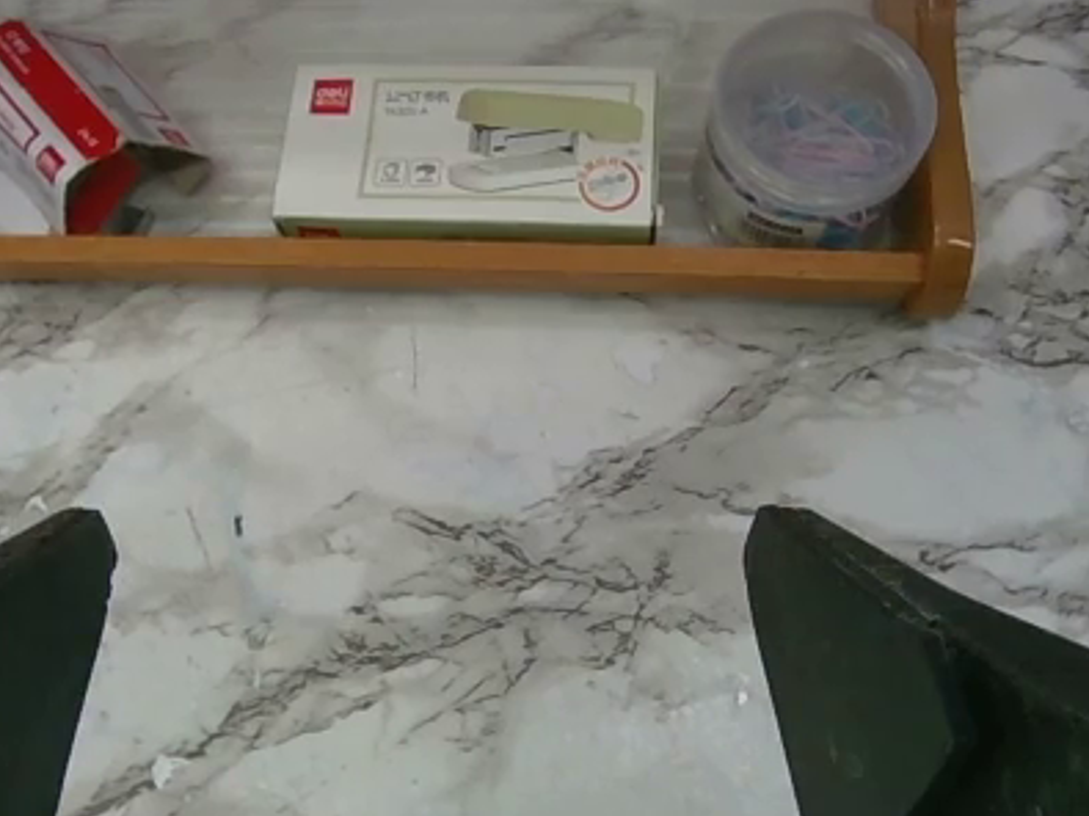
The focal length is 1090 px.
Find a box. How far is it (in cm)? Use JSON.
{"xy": [401, 150], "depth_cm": 31.9}
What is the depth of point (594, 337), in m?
0.331
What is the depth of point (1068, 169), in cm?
34.0
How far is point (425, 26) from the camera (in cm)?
38.4
